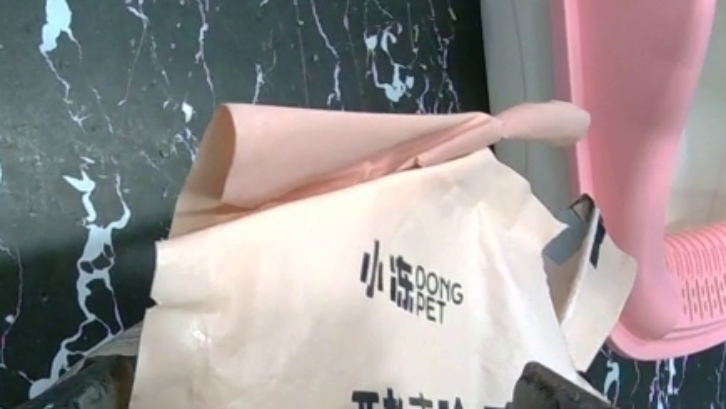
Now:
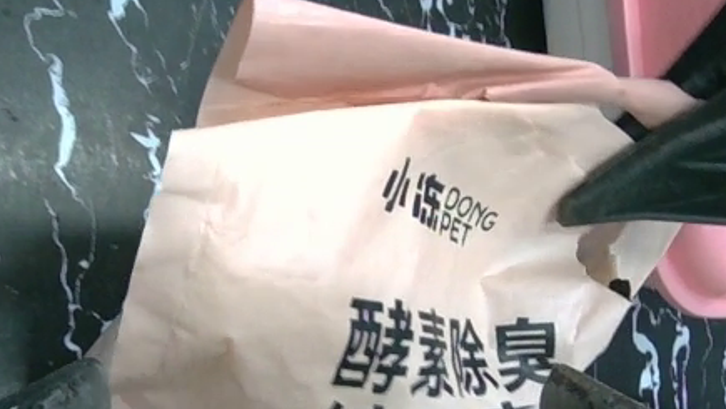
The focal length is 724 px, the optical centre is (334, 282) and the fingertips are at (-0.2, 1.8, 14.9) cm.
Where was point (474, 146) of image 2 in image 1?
[421, 217]
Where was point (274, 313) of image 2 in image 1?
out of view
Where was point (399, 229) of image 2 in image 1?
[381, 315]
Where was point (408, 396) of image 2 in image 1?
out of view
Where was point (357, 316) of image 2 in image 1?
out of view
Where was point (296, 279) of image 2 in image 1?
[297, 381]
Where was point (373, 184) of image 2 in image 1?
[350, 271]
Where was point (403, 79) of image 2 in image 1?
[353, 162]
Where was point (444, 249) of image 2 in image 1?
[424, 329]
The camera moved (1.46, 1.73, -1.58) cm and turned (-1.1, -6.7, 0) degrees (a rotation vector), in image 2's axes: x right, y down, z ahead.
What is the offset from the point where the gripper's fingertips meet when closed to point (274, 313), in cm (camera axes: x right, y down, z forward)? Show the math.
In image 1: out of view, so can't triangulate
Depth: about 15.8 cm
Right of the camera = (x - centre x) * depth / focal length = (274 - 334) * 15.8 / 724 = -1.3 cm
Down from the camera = (y - centre y) * depth / focal length = (313 - 282) * 15.8 / 724 = 0.7 cm
From the fingertips = (right, down, depth) - fingertips = (-1.3, 0.7, 15.8) - (-0.2, 1.8, 14.9) = (-1.1, -1.1, 0.9) cm
Would closing now pinch that exact spot? maybe
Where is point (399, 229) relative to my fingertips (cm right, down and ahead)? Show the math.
In image 1: (381, 315)
Lens distortion: small
Without the rotation = (381, 315) rotated by (1.1, 6.7, 0) degrees = (467, 301)
Parallax in y = 301 - 229 = 72 px
Pixels from centre = 301 - 282 = 19 px
Depth = (focal length * move down - pixels from centre * move ahead) / parallax = (724 * 1.73 - 19 * (-1.58)) / 72 = (1252.52 - (-30.02)) / 72 = 1282.54 / 72 = 17.8 cm
Right of the camera = (x - centre x) * depth / focal length = (399 - 334) * 17.8 / 724 = 1.6 cm
Down from the camera = (y - centre y) * depth / focal length = (229 - 282) * 17.8 / 724 = -1.3 cm
From the fingertips = (right, down, depth) - fingertips = (1.6, -1.3, 17.8) - (-0.2, 1.8, 14.9) = (1.8, -3.1, 2.9) cm
Would closing now pinch that exact spot? no
